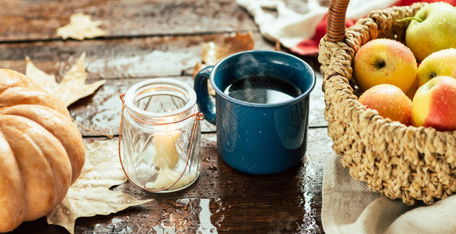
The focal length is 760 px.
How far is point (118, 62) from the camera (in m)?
0.903
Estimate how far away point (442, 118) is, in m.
0.626
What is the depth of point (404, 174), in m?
0.632
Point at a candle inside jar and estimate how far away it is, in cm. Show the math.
Position in the image: (167, 161)
Edge pixels: (165, 132), (170, 189)
Span in pixels = sqrt((170 - 165)^2 + (189 - 132)^2) = 57 px
Physical span ≈ 5.4 cm
Depth = focal length * physical span / span in pixels = 760 * 5.4 / 57 = 72.0 cm
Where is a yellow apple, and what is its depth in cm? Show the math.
Position in the image: (384, 65)
Edge pixels: (354, 62), (416, 67)
Span in pixels = sqrt((416 - 354)^2 + (67 - 62)^2) = 62 px
Physical span ≈ 5.8 cm
Depth = focal length * physical span / span in pixels = 760 * 5.8 / 62 = 71.1 cm
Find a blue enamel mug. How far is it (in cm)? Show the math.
Position in the image: (258, 120)
Edge pixels: (242, 51), (275, 171)
Span in pixels = sqrt((275 - 242)^2 + (171 - 51)^2) = 124 px
Physical span ≈ 11.7 cm
Depth = focal length * physical span / span in pixels = 760 * 11.7 / 124 = 71.7 cm
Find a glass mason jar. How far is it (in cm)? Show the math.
Position in the image: (160, 135)
Edge pixels: (159, 79), (162, 192)
Span in pixels = sqrt((162 - 159)^2 + (192 - 79)^2) = 113 px
Physical span ≈ 10.7 cm
Depth = focal length * physical span / span in pixels = 760 * 10.7 / 113 = 72.0 cm
